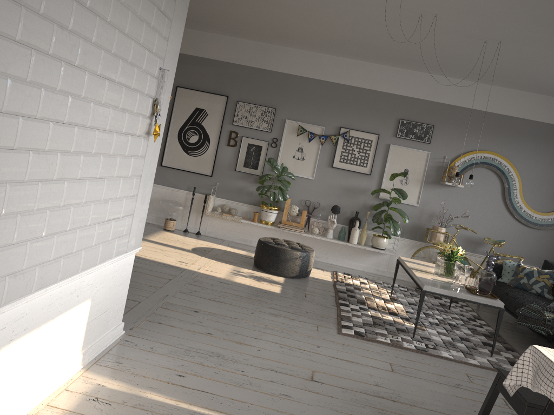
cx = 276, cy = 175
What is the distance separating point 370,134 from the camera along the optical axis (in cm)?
697

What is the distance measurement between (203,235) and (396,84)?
3.62m

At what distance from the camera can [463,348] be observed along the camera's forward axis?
14.1 ft

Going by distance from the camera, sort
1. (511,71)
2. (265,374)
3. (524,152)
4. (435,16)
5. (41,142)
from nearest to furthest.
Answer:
(41,142)
(265,374)
(435,16)
(511,71)
(524,152)

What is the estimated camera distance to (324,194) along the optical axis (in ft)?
23.2

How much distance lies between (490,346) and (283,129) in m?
3.95

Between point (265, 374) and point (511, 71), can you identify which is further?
point (511, 71)

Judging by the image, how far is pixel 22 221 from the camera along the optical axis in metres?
1.81

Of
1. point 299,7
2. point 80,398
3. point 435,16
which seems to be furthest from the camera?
point 299,7

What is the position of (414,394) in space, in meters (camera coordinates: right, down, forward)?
(0.91, 1.47, 3.19)

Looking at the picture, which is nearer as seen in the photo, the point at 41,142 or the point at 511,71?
the point at 41,142

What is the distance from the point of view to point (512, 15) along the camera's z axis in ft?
13.8

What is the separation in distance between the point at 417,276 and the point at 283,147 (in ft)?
10.2

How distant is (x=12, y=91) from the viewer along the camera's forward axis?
1603mm

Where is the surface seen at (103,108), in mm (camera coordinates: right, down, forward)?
(-819, -312, 2260)

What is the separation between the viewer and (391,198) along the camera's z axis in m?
6.82

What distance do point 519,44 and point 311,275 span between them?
3.50m

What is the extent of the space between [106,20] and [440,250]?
19.1 ft

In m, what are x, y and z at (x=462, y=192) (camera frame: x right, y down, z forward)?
(2.66, 0.25, 6.88)

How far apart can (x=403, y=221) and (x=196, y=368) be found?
185 inches

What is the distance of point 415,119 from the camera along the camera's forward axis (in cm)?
693

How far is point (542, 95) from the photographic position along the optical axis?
266 inches

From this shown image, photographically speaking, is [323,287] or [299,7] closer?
[299,7]
